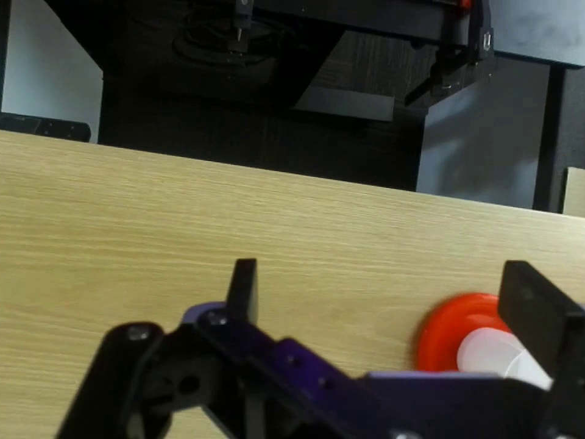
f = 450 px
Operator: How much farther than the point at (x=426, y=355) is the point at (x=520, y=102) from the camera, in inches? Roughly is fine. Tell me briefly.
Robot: About 15 inches.
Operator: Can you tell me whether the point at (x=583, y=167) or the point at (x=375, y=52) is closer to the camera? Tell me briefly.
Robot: The point at (x=583, y=167), it seems.
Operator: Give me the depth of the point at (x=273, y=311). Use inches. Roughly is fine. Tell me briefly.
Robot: Somewhere near 18 inches.
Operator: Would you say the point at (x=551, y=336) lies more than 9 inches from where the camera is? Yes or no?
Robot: no
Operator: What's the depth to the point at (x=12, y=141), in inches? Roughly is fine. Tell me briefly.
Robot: 17 inches or so.
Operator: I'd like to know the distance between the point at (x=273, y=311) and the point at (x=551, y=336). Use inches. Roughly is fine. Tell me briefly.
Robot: About 14 inches, straight-line.
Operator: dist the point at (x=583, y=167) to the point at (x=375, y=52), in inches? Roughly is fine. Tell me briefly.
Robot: Around 29 inches.
